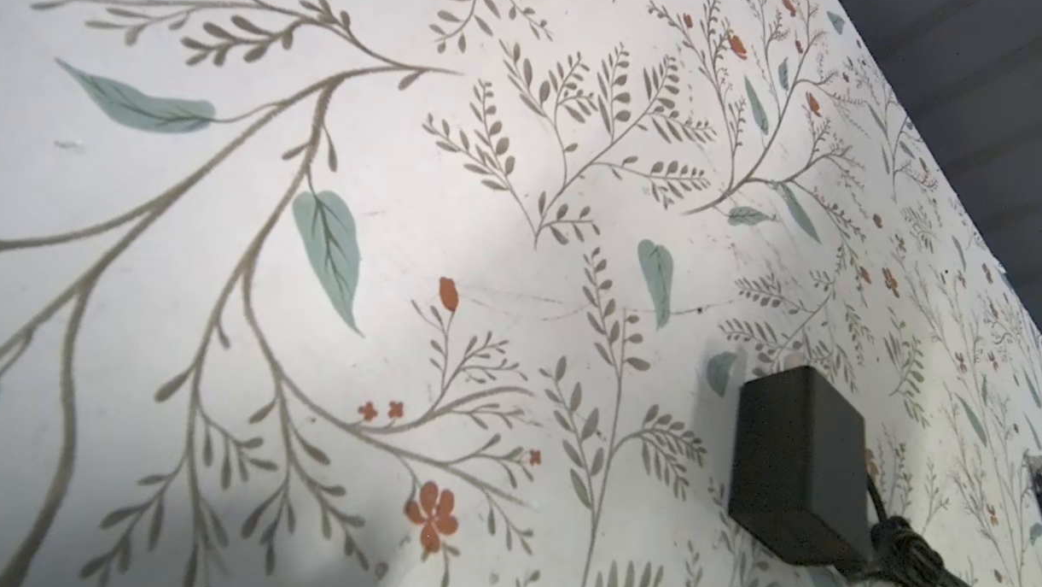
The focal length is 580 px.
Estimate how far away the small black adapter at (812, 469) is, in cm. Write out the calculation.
True size ≈ 4.3 cm
Edges: (731, 476), (864, 466)
Size in the image = sqrt((864 - 731)^2 + (476 - 466)^2) = 133 px
Depth = focal length * true size / size in the image = 580 * 4.3 / 133 = 18.8 cm
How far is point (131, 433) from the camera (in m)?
0.100
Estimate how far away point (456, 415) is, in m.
0.138
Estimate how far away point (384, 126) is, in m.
0.152
